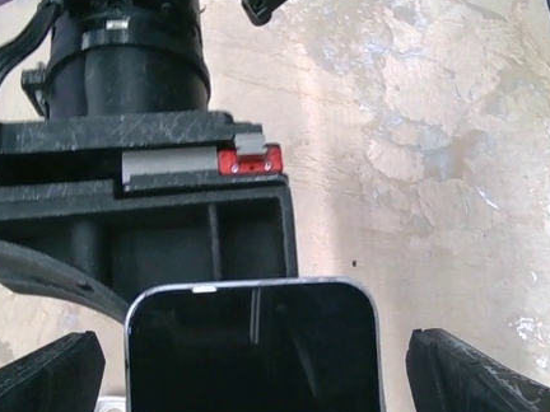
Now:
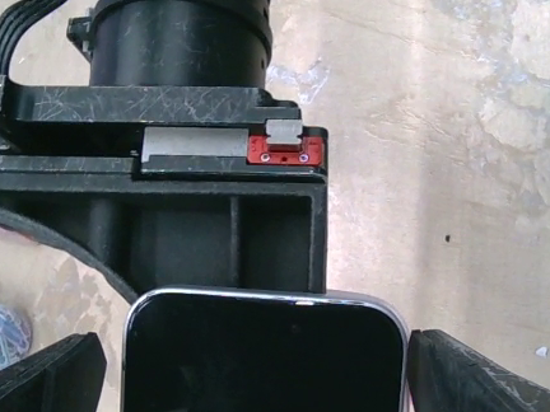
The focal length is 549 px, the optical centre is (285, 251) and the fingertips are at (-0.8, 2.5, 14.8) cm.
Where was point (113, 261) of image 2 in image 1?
[101, 276]
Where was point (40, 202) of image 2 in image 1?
[19, 232]
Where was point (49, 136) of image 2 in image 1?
[22, 171]
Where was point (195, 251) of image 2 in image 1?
[173, 262]
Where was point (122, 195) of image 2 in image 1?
[106, 214]
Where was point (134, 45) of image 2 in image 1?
[99, 85]
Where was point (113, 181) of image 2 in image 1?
[97, 201]
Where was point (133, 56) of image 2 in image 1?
[99, 95]
